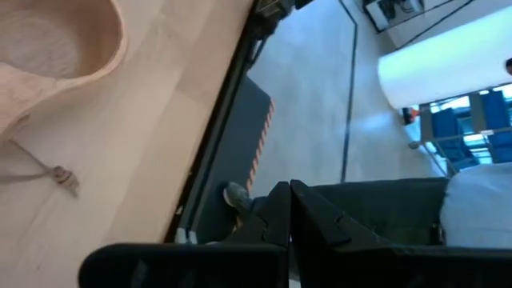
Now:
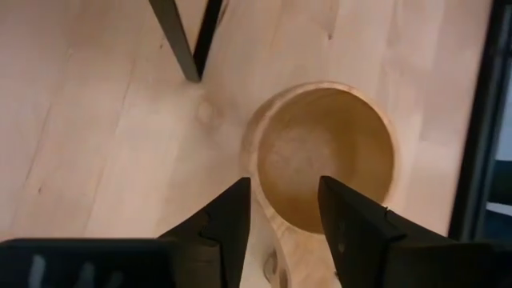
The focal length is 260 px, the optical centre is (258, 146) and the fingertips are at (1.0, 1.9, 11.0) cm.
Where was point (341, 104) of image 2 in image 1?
out of view
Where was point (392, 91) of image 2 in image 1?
[159, 45]
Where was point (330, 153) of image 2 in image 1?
[77, 56]
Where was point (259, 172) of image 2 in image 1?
out of view
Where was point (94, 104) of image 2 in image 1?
out of view
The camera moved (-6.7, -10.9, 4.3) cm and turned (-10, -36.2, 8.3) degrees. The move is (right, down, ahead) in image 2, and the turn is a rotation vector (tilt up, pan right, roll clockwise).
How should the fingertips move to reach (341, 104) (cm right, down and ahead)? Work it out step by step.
Same point in image 1: out of view, so can't triangulate
Depth by eye ≈ 15.9 cm
Right of the camera = (x - centre x) * depth / focal length = (341 - 258) * 15.9 / 260 = 5.1 cm
Down from the camera = (y - centre y) * depth / focal length = (104 - 146) * 15.9 / 260 = -2.6 cm
Offset = (right, down, depth) - fingertips = (5.1, -2.6, 15.9) - (1.0, 1.9, 11.0) = (4.1, -4.5, 4.9) cm
Between the fingers? no
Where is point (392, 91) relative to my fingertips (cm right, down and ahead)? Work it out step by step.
Same point in image 1: (159, 45)
Lens distortion: small
Corrected for the turn = (159, 45) rotated by (10, 36.2, -8.3) degrees = (310, -2)
Parallax in y = -2 - 91 = -93 px
Pixels from centre = -2 - 146 = -148 px
Depth = (focal length * move down - pixels from centre * move ahead) / parallax = (260 * (-10.9) - (-148) * 4.3) / (-93) = (-2834 - (-636.4)) / (-93) = -2197.6 / (-93) = 23.6 cm
Right of the camera = (x - centre x) * depth / focal length = (392 - 258) * 23.6 / 260 = 12.2 cm
Down from the camera = (y - centre y) * depth / focal length = (91 - 146) * 23.6 / 260 = -5.0 cm
Offset = (right, down, depth) - fingertips = (12.2, -5.0, 23.6) - (1.0, 1.9, 11.0) = (11.2, -6.9, 12.6) cm
Between the fingers? no
